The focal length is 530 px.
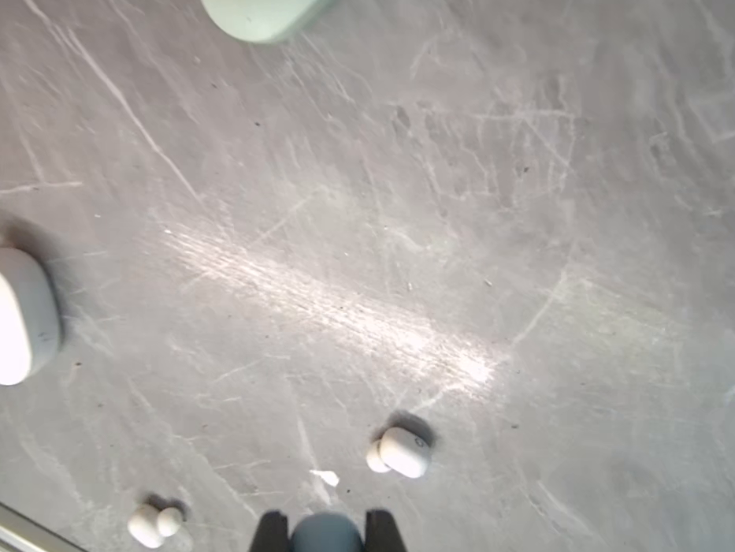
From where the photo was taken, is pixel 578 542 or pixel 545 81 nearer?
pixel 545 81

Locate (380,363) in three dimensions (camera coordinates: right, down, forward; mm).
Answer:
(4, 33, 227)

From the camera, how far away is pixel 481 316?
0.21 meters

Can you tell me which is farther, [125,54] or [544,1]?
[125,54]

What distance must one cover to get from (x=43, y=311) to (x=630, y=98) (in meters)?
0.26

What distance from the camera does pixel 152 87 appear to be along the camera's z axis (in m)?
0.21

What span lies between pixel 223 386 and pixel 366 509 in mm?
85

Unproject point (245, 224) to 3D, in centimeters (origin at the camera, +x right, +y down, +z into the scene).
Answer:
(-5.2, -2.1, 21.8)

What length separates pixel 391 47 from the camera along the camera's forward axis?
0.18m

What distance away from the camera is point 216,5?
0.17m

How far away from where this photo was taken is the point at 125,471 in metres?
0.28

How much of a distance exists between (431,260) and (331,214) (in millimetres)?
42

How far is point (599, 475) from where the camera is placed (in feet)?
0.73

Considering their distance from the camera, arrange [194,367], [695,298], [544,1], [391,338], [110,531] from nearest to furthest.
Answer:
[544,1] < [695,298] < [391,338] < [194,367] < [110,531]

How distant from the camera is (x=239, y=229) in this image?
219 millimetres

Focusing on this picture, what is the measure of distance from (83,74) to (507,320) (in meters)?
0.20

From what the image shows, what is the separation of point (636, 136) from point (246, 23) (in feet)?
0.43

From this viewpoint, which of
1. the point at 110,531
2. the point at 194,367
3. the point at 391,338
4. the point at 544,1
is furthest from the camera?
the point at 110,531

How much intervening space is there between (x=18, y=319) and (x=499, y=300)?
0.21 meters

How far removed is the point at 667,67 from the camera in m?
0.17

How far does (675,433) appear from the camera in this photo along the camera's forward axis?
21.1 cm

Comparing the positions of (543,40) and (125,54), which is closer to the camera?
(543,40)

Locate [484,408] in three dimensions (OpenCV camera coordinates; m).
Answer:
(0.046, 0.049, 0.224)
